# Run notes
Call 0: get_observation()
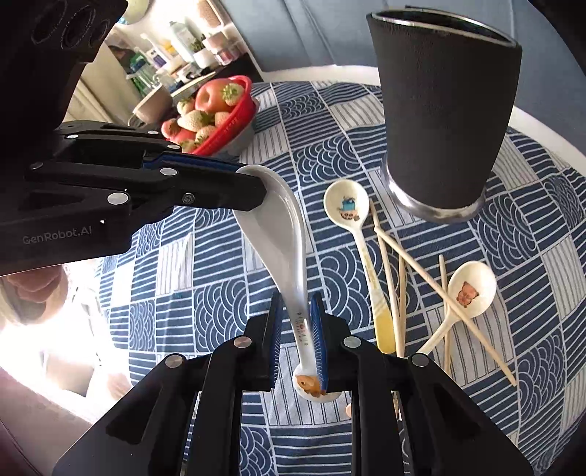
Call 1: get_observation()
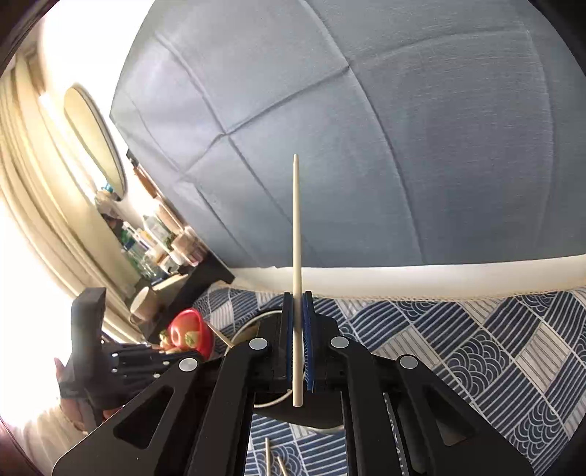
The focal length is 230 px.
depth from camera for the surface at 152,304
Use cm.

56.1 centimetres, roughly.

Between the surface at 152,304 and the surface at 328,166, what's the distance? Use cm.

Looks like 61.0 centimetres.

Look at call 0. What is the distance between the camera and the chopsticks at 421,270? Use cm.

I'd estimate 14.9 centimetres.

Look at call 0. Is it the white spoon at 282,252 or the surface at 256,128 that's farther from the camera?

The farther one is the surface at 256,128.

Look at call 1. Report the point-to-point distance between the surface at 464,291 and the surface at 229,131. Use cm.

I get 42.3 centimetres.

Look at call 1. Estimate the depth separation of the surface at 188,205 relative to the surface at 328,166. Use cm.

The surface at 188,205 sits 25.5 centimetres further back.

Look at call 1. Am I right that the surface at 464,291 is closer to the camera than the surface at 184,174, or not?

Yes

